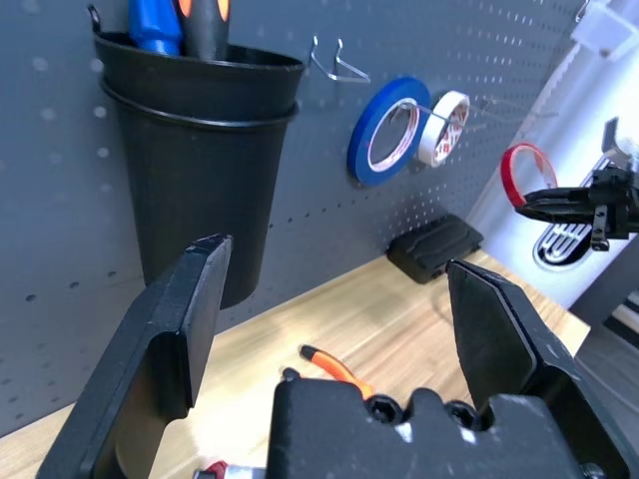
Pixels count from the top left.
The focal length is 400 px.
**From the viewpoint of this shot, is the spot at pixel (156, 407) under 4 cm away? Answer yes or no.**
No.

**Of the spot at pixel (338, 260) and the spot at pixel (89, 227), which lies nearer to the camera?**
the spot at pixel (89, 227)

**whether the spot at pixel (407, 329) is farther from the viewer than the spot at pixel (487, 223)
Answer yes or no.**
No.

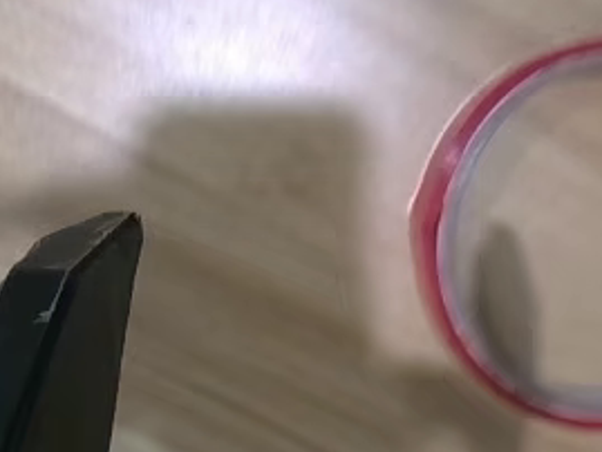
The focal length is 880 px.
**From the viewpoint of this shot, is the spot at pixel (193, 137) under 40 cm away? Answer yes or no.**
Yes.

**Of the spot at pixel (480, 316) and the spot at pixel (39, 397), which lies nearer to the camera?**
the spot at pixel (39, 397)

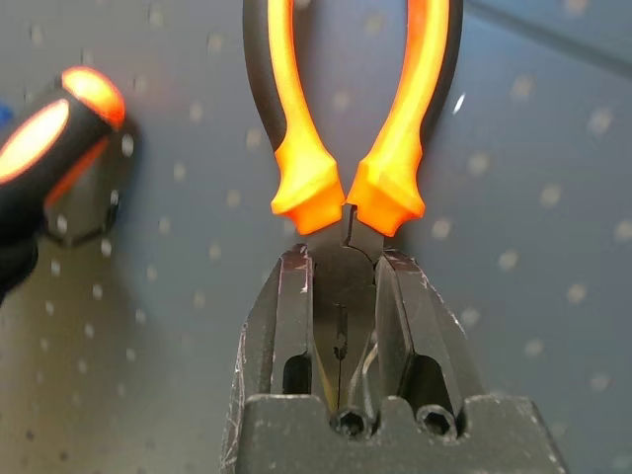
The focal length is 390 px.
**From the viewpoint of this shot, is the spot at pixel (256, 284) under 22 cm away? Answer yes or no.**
Yes.

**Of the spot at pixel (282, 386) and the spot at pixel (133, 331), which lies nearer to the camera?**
the spot at pixel (282, 386)

